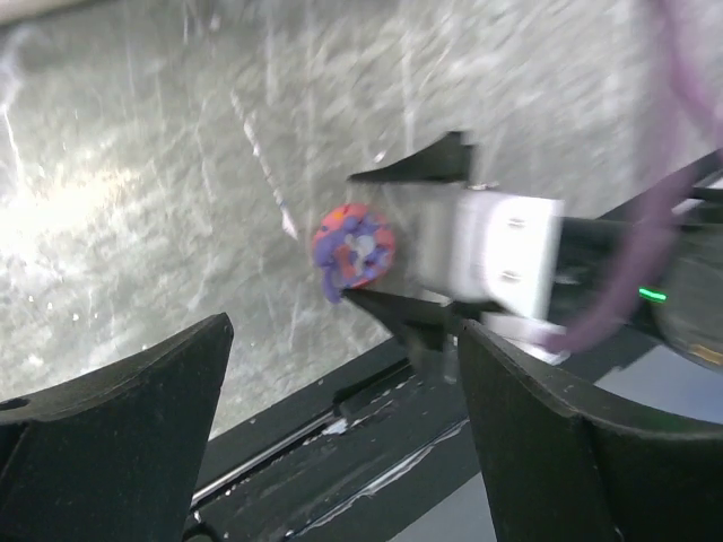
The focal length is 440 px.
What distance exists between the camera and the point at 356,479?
1.160 ft

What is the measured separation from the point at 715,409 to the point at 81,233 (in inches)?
25.70

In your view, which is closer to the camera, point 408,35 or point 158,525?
point 158,525

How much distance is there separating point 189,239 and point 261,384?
0.377 ft

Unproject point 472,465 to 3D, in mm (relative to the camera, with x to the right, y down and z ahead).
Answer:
(101, 171, 392)

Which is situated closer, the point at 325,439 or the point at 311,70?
the point at 311,70

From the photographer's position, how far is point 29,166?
260 millimetres

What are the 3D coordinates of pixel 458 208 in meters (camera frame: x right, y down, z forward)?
(0.036, -0.024, 0.163)

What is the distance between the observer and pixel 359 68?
32.6 cm

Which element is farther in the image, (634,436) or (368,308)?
(368,308)

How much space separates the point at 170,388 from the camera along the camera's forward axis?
0.344 ft

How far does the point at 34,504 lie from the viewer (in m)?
0.064

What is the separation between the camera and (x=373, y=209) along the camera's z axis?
1.117ft

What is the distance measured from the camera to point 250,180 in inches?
12.05

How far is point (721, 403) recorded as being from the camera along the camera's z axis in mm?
505

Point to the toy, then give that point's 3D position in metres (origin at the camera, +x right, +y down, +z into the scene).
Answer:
[353, 246], at (-0.005, -0.018, 0.298)

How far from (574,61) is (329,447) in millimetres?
399

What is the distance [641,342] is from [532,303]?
0.369 metres
